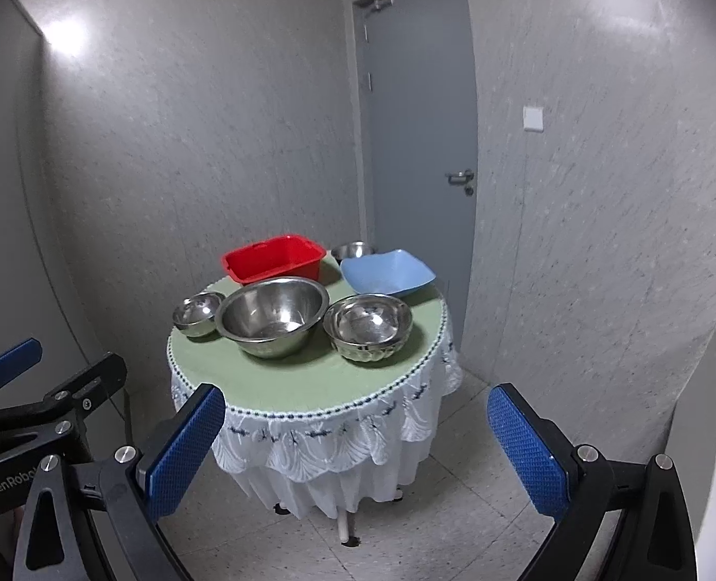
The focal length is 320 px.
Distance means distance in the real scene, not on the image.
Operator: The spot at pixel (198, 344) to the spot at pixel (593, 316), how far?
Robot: About 132.0 cm.
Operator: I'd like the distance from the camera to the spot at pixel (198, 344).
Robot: About 57.4 cm from the camera.
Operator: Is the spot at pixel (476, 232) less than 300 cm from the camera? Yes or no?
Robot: yes
